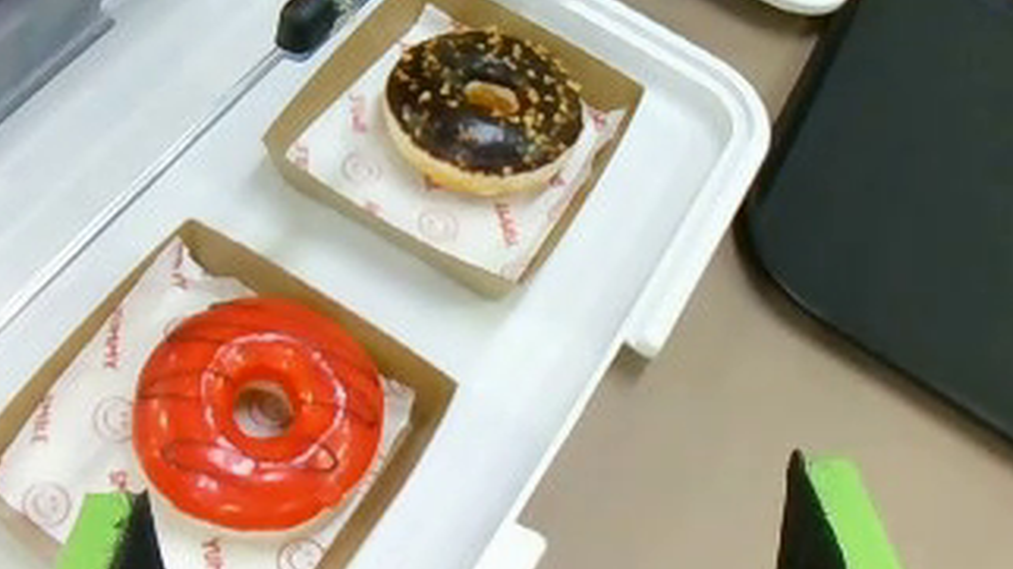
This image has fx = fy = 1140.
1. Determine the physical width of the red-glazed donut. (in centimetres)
It measures about 9.0 centimetres.
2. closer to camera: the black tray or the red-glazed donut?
That would be the red-glazed donut.
